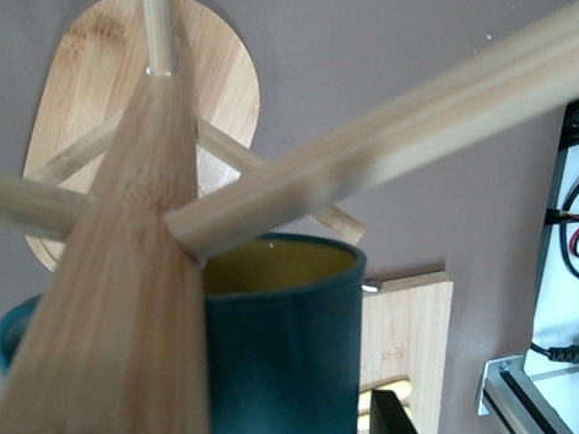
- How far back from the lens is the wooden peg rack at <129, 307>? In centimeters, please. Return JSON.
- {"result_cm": 5.8}
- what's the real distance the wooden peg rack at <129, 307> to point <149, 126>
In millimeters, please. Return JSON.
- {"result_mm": 70}
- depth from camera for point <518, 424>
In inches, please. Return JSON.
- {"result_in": 17.1}
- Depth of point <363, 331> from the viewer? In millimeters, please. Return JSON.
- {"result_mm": 409}
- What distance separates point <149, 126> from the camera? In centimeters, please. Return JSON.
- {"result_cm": 11.7}
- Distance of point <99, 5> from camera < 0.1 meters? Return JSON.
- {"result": false}
